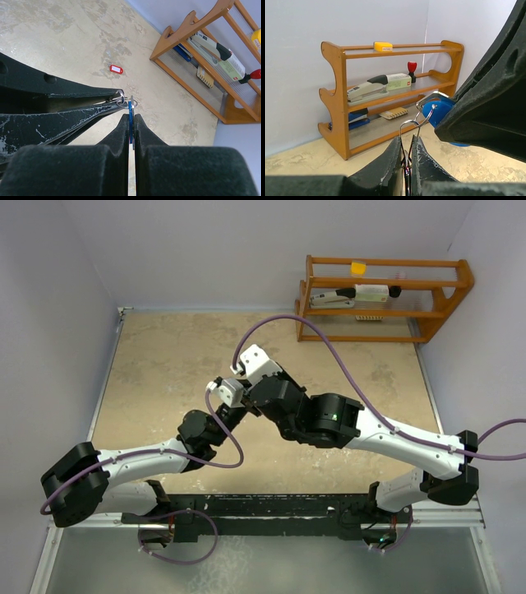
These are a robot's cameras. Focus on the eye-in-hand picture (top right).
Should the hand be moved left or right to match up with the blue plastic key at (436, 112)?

Looks like right.

